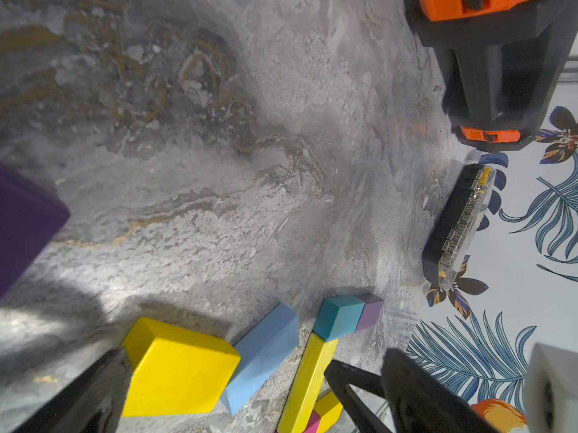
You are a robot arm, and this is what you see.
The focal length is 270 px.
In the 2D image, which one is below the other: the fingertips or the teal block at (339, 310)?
the fingertips
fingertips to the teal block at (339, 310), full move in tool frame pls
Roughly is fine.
right 7 cm, down 8 cm and forward 10 cm
